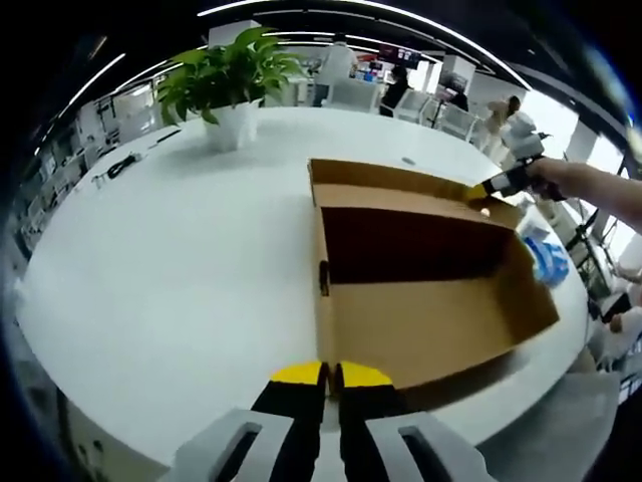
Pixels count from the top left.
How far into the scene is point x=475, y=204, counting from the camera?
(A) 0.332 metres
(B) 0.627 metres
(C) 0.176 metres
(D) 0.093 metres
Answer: (A) 0.332 metres
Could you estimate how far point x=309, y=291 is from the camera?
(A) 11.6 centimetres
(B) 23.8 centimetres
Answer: (B) 23.8 centimetres
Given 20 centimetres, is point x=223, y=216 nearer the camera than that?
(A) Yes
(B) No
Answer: (B) No
